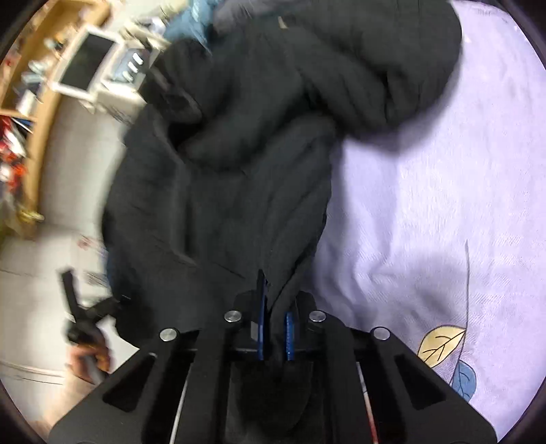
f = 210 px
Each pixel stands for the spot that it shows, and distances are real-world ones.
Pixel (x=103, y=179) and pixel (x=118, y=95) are 31.5 inches apart.
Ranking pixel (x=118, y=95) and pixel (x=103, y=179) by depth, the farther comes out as pixel (x=103, y=179).
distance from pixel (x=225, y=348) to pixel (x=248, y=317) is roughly 0.8 inches
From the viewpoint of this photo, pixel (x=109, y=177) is 44.3 inches away.
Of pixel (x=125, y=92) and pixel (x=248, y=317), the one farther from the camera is pixel (x=125, y=92).
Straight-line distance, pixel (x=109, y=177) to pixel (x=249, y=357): 62.7 inches.
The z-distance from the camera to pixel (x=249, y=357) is 2.6 inches.
